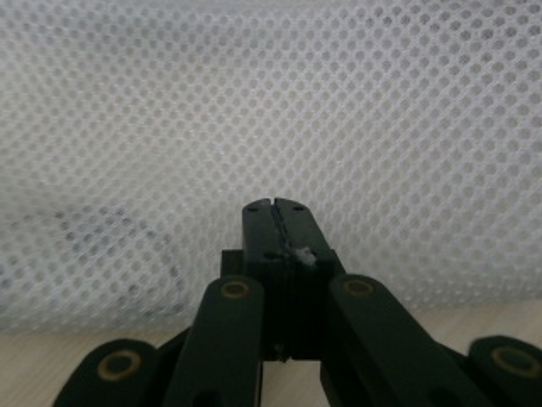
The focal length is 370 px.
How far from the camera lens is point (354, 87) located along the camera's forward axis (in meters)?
0.140

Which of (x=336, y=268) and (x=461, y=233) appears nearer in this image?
(x=336, y=268)

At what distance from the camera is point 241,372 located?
51 millimetres

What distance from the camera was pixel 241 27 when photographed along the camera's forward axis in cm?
14.1

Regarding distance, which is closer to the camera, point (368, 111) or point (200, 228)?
point (200, 228)

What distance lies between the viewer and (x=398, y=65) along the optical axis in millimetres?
143

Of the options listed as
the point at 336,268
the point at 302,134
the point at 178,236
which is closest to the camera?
the point at 336,268

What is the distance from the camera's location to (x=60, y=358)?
10.5cm

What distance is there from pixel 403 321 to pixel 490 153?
0.086m

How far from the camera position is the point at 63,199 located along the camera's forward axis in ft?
0.357

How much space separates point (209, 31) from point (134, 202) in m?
0.075

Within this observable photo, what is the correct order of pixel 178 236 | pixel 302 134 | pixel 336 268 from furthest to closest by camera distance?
1. pixel 302 134
2. pixel 178 236
3. pixel 336 268

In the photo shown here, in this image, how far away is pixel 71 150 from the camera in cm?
13.3

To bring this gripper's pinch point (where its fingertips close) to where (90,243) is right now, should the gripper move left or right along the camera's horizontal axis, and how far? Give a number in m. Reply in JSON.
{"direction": "left", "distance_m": 0.054}

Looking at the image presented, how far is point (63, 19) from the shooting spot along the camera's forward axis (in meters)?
0.133

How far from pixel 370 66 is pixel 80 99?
111 mm

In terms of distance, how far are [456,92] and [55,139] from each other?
0.495ft

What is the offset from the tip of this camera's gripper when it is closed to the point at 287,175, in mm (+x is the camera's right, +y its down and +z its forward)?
(4, -16, 3)

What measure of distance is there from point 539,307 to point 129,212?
143mm

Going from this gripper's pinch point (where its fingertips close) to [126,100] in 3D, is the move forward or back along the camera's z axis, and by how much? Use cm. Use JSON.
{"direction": "forward", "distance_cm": 2.4}

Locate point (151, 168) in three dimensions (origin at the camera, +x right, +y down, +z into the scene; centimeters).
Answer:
(-3.8, -1.1, 11.4)

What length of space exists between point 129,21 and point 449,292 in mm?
146

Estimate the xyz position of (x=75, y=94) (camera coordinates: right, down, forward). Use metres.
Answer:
(-0.076, -0.042, 0.136)

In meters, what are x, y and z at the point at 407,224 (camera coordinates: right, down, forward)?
(0.041, 0.007, 0.116)

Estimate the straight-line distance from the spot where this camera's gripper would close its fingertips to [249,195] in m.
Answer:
0.013

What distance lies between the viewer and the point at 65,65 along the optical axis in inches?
5.34
